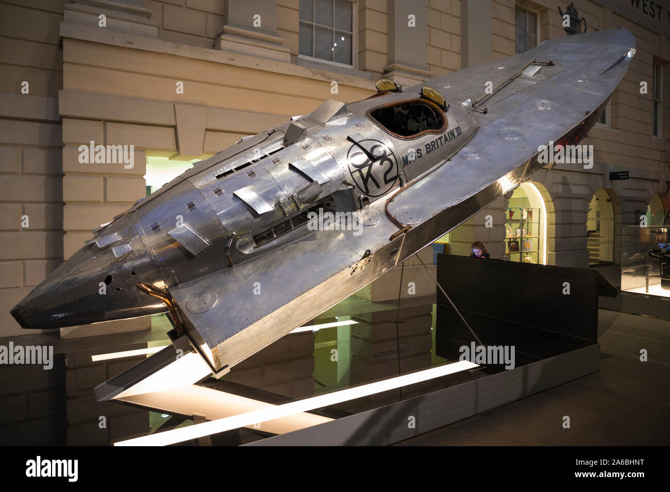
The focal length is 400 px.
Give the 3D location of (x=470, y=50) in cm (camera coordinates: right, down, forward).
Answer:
(357, -518, 1052)

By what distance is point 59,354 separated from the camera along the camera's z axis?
4.59 metres

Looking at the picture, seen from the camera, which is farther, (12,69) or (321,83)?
(321,83)

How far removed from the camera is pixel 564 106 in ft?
15.8

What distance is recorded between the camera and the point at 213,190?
3221 mm

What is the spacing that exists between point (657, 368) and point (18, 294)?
9.08 metres

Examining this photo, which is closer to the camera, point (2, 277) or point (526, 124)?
point (526, 124)

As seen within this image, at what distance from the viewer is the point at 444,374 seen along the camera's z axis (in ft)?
12.8

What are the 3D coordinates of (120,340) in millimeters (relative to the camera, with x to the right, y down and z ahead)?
(-3198, 1420, 5953)

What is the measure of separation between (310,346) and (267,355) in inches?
21.0

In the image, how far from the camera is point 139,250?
2.94 metres

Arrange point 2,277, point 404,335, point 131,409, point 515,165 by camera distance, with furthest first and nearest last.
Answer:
point 2,277
point 404,335
point 515,165
point 131,409

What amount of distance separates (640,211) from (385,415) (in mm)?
16875

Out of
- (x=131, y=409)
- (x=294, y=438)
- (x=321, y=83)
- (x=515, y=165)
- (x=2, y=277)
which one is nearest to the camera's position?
(x=294, y=438)

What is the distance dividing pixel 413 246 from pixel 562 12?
44.1ft

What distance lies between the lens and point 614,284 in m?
11.2

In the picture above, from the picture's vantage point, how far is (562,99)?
16.2 ft

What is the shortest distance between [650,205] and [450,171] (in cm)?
1739

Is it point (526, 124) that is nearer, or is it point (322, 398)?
point (322, 398)

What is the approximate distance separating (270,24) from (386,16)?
3.22 m

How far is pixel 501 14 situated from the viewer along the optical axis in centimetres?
1145

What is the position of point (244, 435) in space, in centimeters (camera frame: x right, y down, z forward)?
(-63, 133, 278)

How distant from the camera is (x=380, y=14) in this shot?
9320 millimetres
